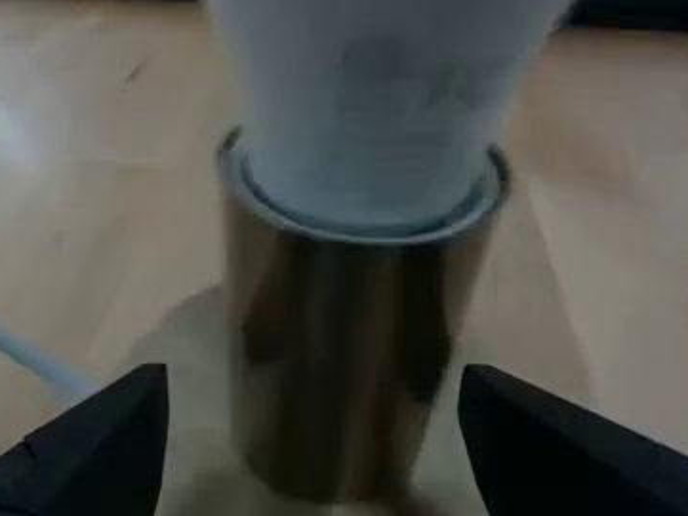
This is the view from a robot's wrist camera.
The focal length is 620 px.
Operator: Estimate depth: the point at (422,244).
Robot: 8.5 cm.
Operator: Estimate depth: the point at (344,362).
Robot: 9.8 cm.
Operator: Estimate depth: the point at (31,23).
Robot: 33.2 cm.
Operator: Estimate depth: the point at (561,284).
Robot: 19.6 cm.
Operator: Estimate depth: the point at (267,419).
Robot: 11.5 cm.
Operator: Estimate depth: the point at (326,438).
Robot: 11.3 cm.
